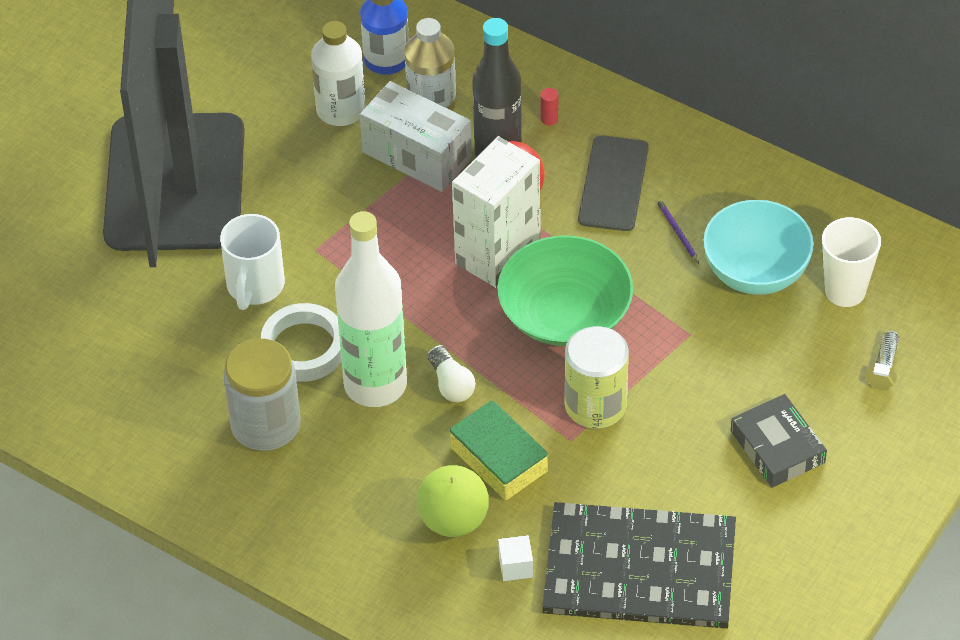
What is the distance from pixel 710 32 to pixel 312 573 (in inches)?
39.04

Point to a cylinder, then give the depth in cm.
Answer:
[549, 106], 389.6 cm

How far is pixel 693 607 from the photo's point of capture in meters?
3.461

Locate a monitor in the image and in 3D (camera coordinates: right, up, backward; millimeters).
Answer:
[188,147], at (-359, 212, -3781)

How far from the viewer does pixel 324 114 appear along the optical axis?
3923 millimetres

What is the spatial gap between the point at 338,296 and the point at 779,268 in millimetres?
585

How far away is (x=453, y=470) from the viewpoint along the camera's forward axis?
11.516 feet

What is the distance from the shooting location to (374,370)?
359.9 cm

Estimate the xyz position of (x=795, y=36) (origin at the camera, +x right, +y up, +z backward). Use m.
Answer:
(0.407, 0.366, -3.961)

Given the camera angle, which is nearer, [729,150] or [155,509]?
[155,509]

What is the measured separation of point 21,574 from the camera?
4419 millimetres

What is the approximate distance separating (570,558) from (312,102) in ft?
2.564

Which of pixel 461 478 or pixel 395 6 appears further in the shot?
pixel 395 6

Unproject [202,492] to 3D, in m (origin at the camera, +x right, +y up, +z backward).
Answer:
(-0.324, -0.201, -3.587)

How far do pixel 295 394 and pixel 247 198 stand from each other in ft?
1.234

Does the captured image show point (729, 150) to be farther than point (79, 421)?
Yes

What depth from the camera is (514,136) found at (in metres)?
3.842

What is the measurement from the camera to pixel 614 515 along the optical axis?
3540 millimetres

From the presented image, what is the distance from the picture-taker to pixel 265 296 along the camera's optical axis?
3748mm
